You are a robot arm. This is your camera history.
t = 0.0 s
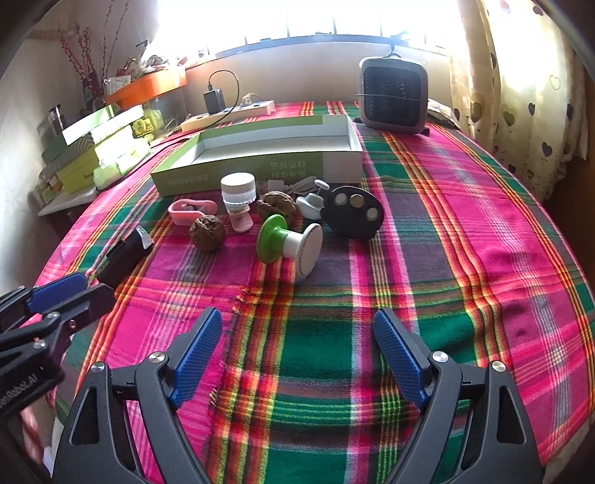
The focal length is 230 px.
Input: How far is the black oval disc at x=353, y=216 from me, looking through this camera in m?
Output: Around 0.161m
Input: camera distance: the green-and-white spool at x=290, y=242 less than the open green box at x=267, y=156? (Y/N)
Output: Y
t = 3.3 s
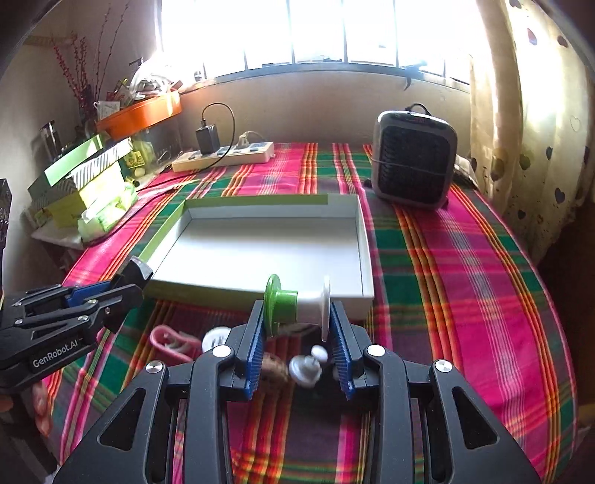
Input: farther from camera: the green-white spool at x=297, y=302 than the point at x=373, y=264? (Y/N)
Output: N
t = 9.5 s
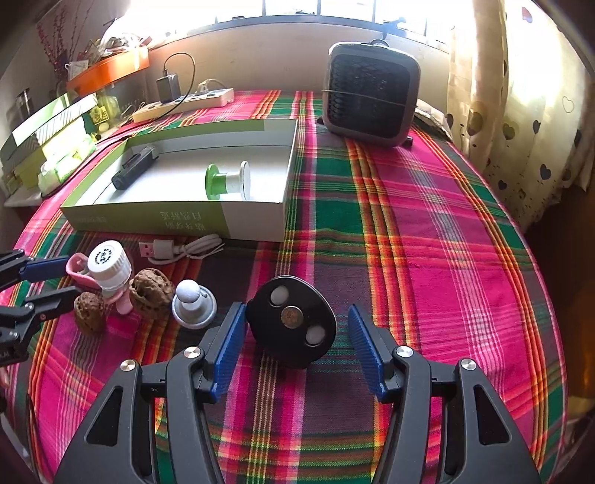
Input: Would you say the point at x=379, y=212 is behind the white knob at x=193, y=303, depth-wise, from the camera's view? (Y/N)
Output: Y
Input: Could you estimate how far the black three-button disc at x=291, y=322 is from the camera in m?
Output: Around 0.105m
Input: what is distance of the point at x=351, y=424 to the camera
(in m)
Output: Around 0.087m
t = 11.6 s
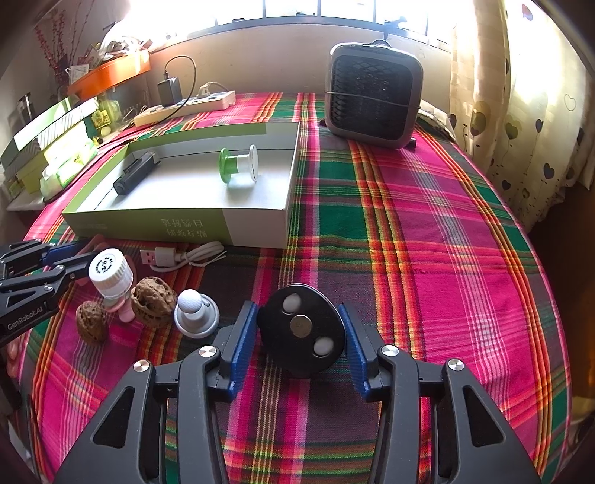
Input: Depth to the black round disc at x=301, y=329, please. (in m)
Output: Around 0.105m
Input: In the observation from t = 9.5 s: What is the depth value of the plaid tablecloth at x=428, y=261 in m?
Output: Around 0.149m
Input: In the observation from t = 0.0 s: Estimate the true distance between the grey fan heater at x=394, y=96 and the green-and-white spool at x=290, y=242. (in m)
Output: Around 0.310m
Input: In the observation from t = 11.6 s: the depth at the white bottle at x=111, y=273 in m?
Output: Around 0.096m
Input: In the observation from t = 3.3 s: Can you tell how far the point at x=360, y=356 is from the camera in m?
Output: Around 0.070m
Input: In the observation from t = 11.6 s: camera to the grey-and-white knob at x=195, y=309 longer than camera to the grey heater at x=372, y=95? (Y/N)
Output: N
